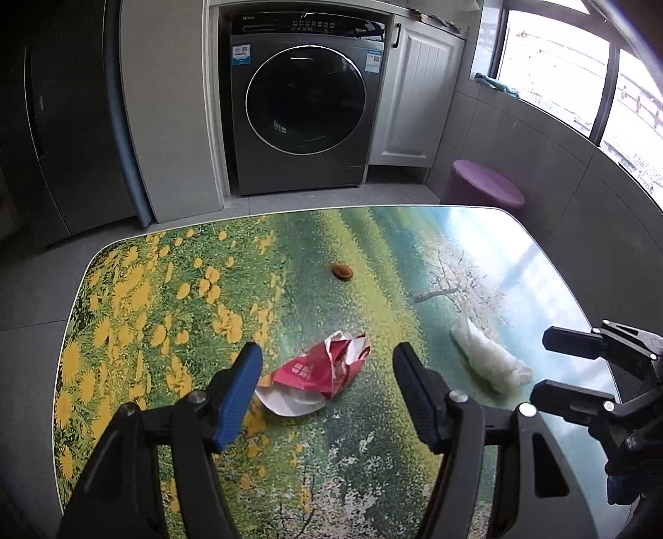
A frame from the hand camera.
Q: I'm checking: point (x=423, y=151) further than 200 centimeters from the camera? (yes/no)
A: no
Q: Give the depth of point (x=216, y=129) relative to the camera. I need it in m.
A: 0.809
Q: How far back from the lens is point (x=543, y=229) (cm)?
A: 68.4
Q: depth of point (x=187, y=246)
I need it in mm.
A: 220
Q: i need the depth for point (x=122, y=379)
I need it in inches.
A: 5.2
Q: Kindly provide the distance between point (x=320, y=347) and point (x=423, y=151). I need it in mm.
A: 1368
